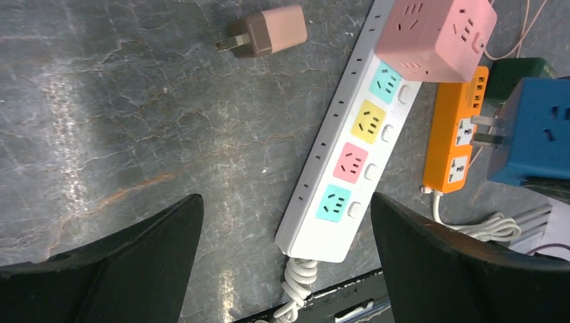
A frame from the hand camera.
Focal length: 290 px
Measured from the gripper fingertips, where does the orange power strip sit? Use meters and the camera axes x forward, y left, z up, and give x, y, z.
(0.186, -0.200, 0.096)
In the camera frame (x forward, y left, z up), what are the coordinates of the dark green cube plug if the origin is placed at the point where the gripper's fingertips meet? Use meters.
(0.234, -0.298, 0.143)
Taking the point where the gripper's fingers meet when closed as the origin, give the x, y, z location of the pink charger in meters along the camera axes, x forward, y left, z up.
(0.056, -0.107, 0.111)
